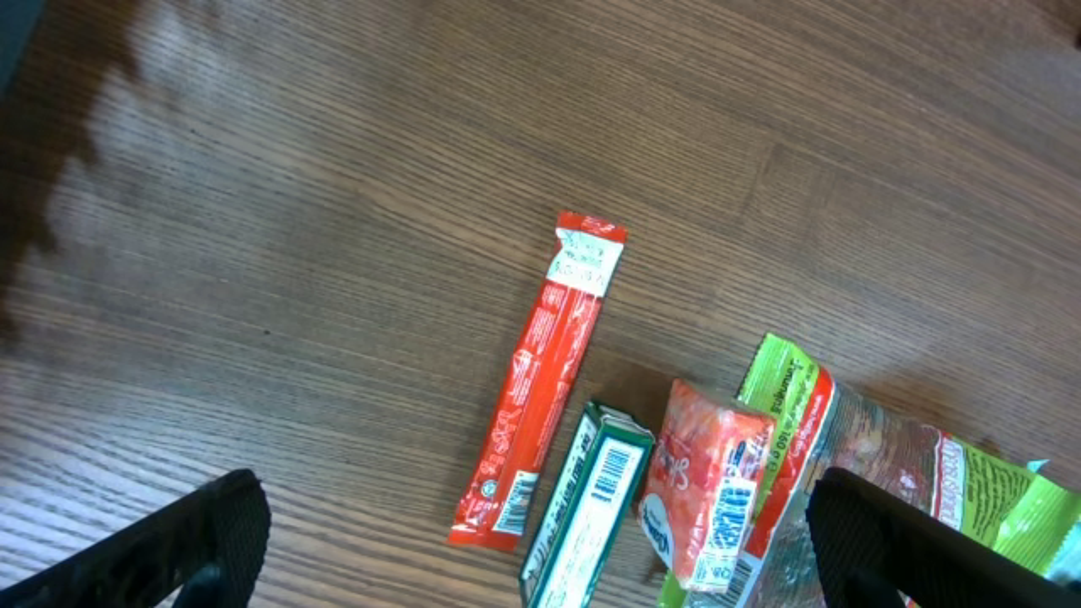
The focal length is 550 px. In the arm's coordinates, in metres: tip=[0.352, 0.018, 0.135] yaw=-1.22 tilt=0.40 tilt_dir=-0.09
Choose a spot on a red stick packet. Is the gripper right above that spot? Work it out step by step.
Red stick packet: at (546, 360)
Spot straight below the gripper: (480, 349)
Gap right in the picture ≈ 0.028 m
Gap up in the picture ≈ -0.005 m
Picture right, in the arm's axes = (cos(yaw), sin(yaw)) = (cos(-1.22), sin(-1.22)) = (0.344, -0.939)
Picture up, in the arm's axes = (-sin(yaw), cos(yaw)) = (0.939, 0.344)
Move = gap right × picture right + gap up × picture up = 0.028 × (0.344, -0.939) + (-0.005) × (0.939, 0.344) = (0.005, -0.028) m
Target = tip + move = (0.352, 0.018) + (0.005, -0.028) = (0.357, -0.010) m
Distance to move = √(0.005² + (-0.028)²) = 0.028 m
Lined up (within 0.02 m)? 0.028 ≥ 0.02, so no
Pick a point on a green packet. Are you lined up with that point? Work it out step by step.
Green packet: at (605, 461)
Spot straight below the gripper: (480, 349)
Gap right in the picture ≈ 0.048 m
Gap up in the picture ≈ -0.042 m
Picture right, in the arm's axes = (cos(yaw), sin(yaw)) = (cos(-1.22), sin(-1.22)) = (0.344, -0.939)
Picture up, in the arm's axes = (-sin(yaw), cos(yaw)) = (0.939, 0.344)
Move = gap right × picture right + gap up × picture up = 0.048 × (0.344, -0.939) + (-0.042) × (0.939, 0.344) = (-0.023, -0.060) m
Target = tip + move = (0.352, 0.018) + (-0.023, -0.060) = (0.329, -0.042) m
Distance to move = √((-0.023)² + (-0.060)²) = 0.064 m
Lined up (within 0.02 m)? 0.064 ≥ 0.02, so no
